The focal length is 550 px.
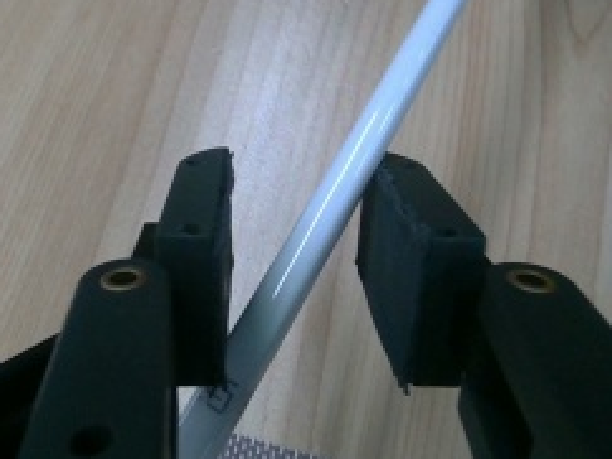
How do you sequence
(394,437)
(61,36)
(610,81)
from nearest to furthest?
(394,437) < (610,81) < (61,36)

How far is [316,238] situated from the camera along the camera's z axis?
0.321 feet

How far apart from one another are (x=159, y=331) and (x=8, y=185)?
139 millimetres

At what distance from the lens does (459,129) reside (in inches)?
6.47

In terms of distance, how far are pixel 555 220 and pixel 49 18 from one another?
0.602 ft

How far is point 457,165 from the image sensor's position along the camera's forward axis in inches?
6.36

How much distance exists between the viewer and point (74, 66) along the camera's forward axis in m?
0.185

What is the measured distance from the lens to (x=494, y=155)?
0.529ft

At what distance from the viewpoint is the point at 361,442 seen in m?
0.144

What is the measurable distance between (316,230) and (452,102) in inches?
3.52

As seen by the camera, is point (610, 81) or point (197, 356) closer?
point (197, 356)

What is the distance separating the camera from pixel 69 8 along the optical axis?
0.631 feet

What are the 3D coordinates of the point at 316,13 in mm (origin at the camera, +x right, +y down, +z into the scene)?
(3, -72, 181)

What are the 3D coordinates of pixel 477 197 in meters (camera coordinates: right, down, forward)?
(0.048, -0.009, 0.158)

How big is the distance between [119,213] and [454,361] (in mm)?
119

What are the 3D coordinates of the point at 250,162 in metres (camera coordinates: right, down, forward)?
(-0.017, -0.021, 0.168)

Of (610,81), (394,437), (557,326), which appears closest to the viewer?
(557,326)

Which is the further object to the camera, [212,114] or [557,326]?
[212,114]

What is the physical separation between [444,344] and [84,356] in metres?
0.051

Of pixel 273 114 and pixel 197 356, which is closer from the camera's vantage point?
pixel 197 356

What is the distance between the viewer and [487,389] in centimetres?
7.5

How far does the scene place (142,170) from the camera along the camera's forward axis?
0.171 m
